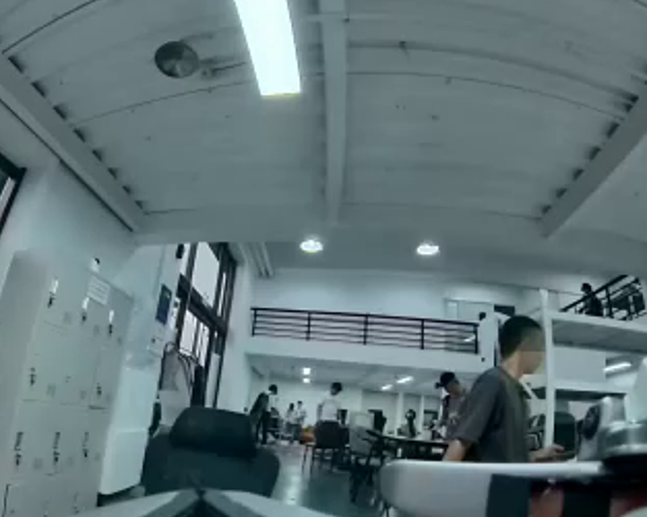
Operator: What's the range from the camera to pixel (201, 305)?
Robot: 4.40 metres
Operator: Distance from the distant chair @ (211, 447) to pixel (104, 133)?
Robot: 2.30 metres
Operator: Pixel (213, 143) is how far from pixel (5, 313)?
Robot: 1.83 metres
